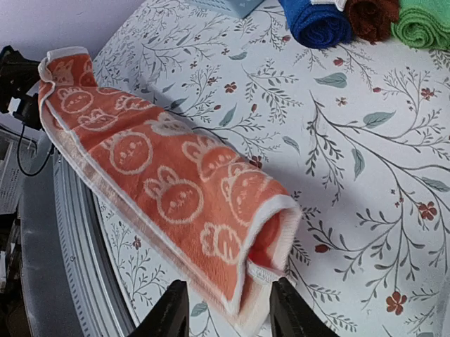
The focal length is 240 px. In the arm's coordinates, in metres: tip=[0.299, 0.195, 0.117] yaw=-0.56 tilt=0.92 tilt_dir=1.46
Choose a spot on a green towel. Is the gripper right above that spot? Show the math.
Green towel: pixel (413, 31)
Spot straight below the gripper: (294, 268)
Gap right in the picture ~ 0.157 m
Gap up in the picture ~ 0.184 m
Picture right, in the arm's axes = (cos(yaw), sin(yaw)) = (cos(-0.56), sin(-0.56)) = (0.847, -0.531)
Picture up, in the arm's axes = (-sin(yaw), cos(yaw)) = (0.531, 0.847)
Move = gap right * picture right + gap up * picture up = 0.157 * (0.847, -0.531) + 0.184 * (0.531, 0.847) = (0.231, 0.072) m
Goal = tip + move = (0.299, 0.195) + (0.231, 0.072) = (0.530, 0.267) m
Distance to move = sqrt(0.231**2 + 0.072**2) = 0.242 m
Lined up (within 0.02 m)? 0.242 >= 0.02, so no
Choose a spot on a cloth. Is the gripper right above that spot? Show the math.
Cloth: pixel (318, 26)
Spot straight below the gripper: (294, 268)
Gap right in the picture ~ 0.067 m
Gap up in the picture ~ 0.218 m
Picture right, in the arm's axes = (cos(yaw), sin(yaw)) = (cos(-0.56), sin(-0.56)) = (0.847, -0.531)
Picture up, in the arm's axes = (-sin(yaw), cos(yaw)) = (0.531, 0.847)
Move = gap right * picture right + gap up * picture up = 0.067 * (0.847, -0.531) + 0.218 * (0.531, 0.847) = (0.173, 0.149) m
Goal = tip + move = (0.299, 0.195) + (0.173, 0.149) = (0.472, 0.344) m
Distance to move = sqrt(0.173**2 + 0.149**2) = 0.228 m
Lined up (within 0.02 m)? 0.228 >= 0.02, so no
